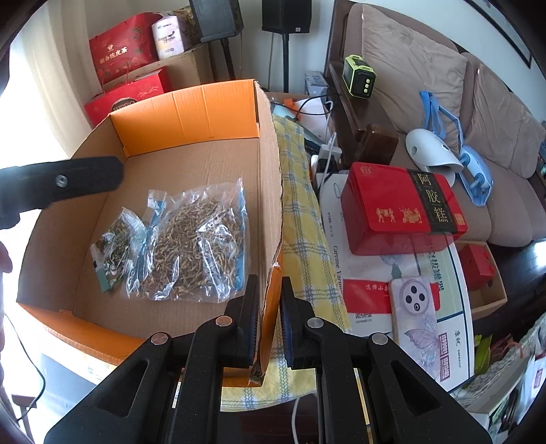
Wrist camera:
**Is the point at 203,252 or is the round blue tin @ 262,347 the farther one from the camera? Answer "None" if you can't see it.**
None

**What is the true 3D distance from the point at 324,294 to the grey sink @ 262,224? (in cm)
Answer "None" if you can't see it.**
None

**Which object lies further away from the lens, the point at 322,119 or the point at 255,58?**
the point at 255,58

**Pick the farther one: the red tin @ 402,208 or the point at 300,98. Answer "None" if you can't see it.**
the point at 300,98

